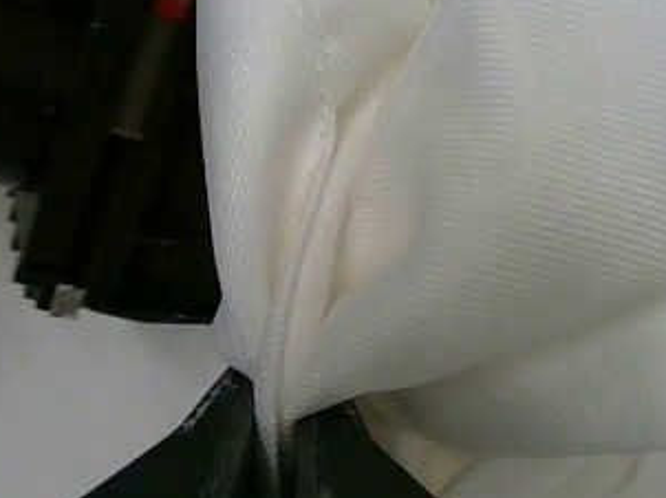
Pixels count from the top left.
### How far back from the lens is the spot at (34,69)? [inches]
Looks like 8.3 in.

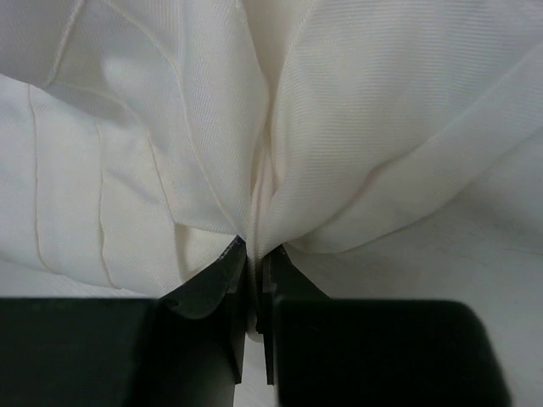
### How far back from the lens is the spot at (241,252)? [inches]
Looks like 4.8 in.

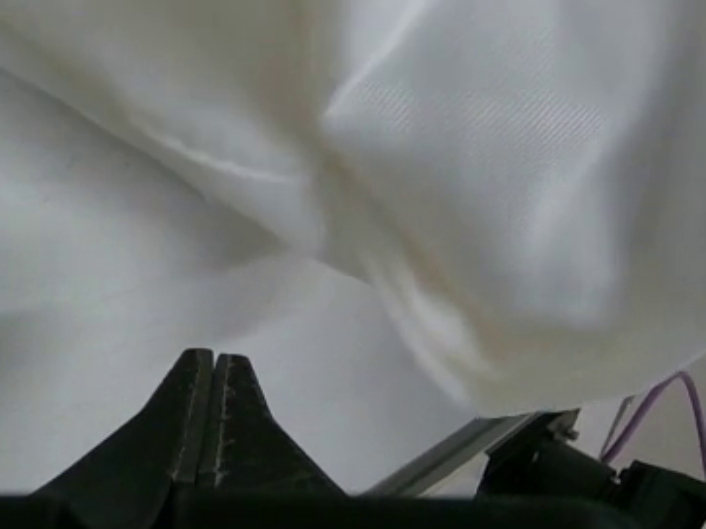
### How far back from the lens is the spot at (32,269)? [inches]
Looks like 6.7 in.

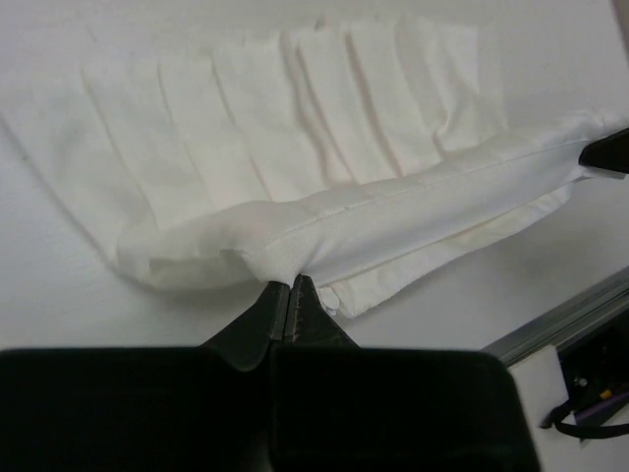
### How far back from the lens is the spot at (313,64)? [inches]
Looks like 14.5 in.

